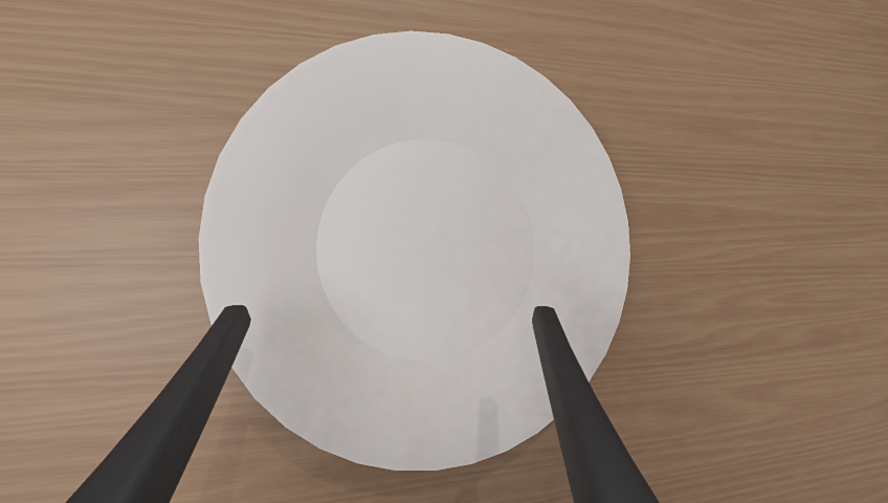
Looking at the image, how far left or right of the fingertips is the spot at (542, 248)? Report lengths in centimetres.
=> right: 5.8 centimetres
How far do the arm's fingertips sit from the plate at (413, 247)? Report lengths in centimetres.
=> around 4.6 centimetres
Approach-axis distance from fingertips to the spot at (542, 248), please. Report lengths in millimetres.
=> around 53 millimetres
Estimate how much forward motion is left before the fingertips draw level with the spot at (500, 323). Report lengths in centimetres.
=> around 3.1 centimetres
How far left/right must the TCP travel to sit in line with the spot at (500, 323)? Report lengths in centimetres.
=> right: 3.9 centimetres
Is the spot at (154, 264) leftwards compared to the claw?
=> yes
